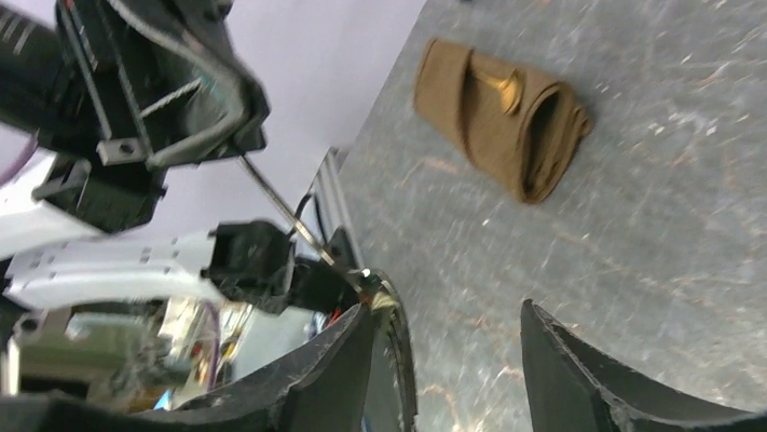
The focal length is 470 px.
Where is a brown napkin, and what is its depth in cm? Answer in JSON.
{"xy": [498, 107], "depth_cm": 38.5}
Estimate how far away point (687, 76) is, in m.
0.264
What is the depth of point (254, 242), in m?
0.476
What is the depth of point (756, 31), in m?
0.238
